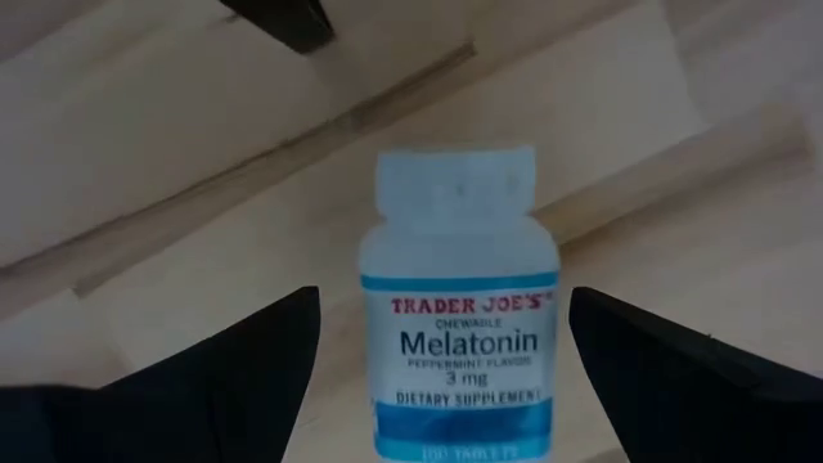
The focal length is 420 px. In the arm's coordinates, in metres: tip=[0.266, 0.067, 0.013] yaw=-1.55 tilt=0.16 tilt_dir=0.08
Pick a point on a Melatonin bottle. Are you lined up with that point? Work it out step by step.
Melatonin bottle: pixel (458, 302)
Spot straight below the gripper: (452, 308)
Offset right in the picture: about 0.000 m
Offset up in the picture: about 0.007 m
Picture right, in the arm's axes = (cos(yaw), sin(yaw)) = (cos(-1.55), sin(-1.55)) = (0.021, -1.000)
Picture up, in the arm's axes = (-sin(yaw), cos(yaw)) = (1.000, 0.021)
Move = offset right * picture right + offset up * picture up = 0.000 * (0.021, -1.000) + 0.007 * (1.000, 0.021) = (0.007, 0.000) m
New position = tip + move = (0.266, 0.067) + (0.007, 0.000) = (0.273, 0.067) m
Length of the move = sqrt(0.007^2 + 0.000^2) = 0.007 m
Lined up (within 0.02 m)? 0.007 < 0.02, so yes
